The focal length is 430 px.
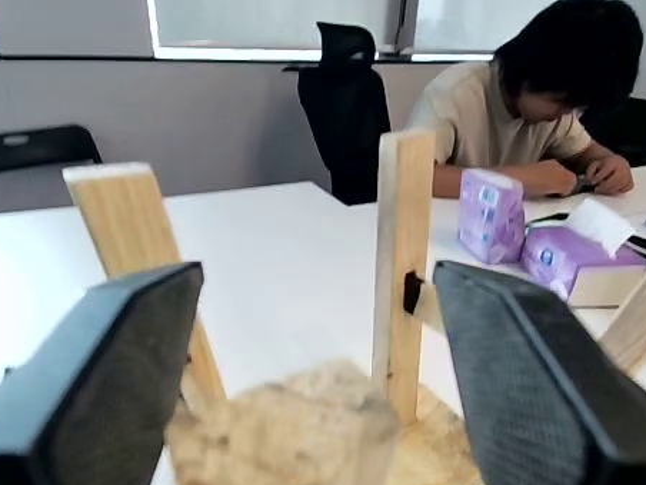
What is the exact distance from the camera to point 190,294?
0.312 ft

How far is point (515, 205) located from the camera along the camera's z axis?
62.9 cm

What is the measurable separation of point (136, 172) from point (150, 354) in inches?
4.86

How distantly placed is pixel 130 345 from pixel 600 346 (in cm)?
7.1

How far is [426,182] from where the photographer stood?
0.836 ft

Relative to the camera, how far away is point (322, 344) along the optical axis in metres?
0.465

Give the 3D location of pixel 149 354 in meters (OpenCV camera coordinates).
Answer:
(-0.031, 0.020, 0.075)

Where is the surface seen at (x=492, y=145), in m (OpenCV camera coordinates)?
(0.405, -0.232, 1.070)

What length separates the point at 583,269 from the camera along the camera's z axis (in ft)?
1.763

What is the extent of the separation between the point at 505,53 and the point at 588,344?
42.82 inches

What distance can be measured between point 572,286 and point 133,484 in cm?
58.6

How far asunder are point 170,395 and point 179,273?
0.080 ft

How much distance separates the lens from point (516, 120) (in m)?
1.056

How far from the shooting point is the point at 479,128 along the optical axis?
1.020 metres

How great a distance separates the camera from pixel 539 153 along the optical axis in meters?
1.151

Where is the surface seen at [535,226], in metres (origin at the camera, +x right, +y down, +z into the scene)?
(0.305, -0.022, 0.642)

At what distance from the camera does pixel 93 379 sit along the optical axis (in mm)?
59
